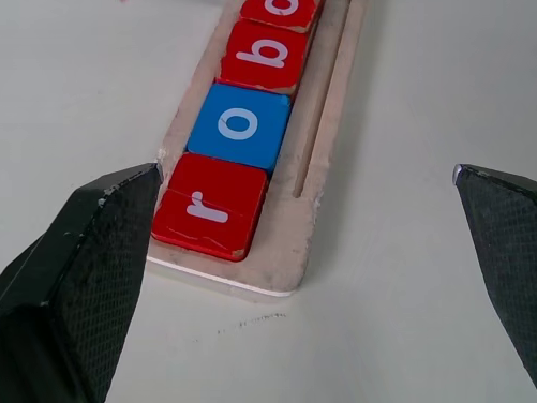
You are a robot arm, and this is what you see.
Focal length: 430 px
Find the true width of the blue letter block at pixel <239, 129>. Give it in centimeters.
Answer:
Approx. 3.1 cm.
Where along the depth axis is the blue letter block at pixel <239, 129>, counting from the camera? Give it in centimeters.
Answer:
Approx. 15.1 cm.
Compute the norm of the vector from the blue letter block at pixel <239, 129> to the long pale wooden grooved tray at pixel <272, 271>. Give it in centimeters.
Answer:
Approx. 5.1 cm.
